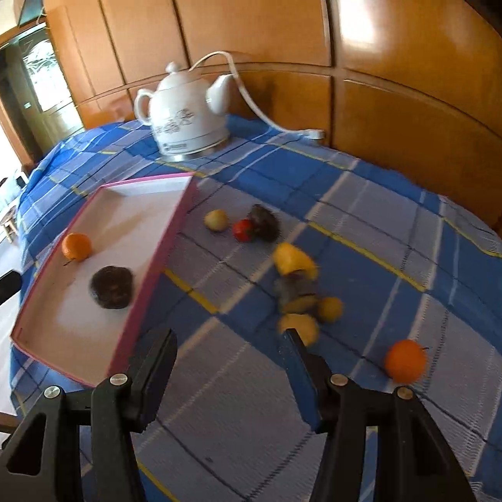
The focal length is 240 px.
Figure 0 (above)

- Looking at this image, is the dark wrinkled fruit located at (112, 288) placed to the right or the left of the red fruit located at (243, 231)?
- left
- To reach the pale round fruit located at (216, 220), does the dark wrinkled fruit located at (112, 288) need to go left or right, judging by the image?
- right
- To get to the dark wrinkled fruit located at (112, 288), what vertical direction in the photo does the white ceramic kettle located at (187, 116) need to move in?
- down
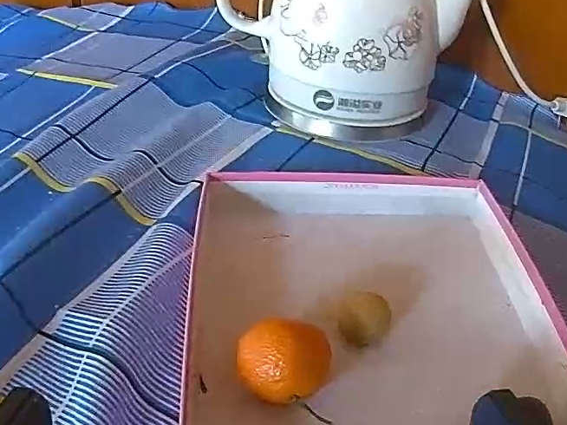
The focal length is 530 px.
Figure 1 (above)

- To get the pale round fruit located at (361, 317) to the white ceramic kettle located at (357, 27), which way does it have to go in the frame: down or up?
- up
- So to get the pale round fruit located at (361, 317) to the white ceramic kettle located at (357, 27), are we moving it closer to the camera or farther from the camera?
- farther
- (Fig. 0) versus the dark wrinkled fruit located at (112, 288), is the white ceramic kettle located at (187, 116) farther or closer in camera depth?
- farther
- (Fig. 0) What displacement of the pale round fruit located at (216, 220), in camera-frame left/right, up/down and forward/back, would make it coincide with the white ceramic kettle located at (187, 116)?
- left: 5.8 centimeters, up: 21.1 centimeters, forward: 7.7 centimeters
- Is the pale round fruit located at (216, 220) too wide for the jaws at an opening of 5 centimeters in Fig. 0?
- nope
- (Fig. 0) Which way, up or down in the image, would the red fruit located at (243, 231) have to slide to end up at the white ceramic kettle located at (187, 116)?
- up
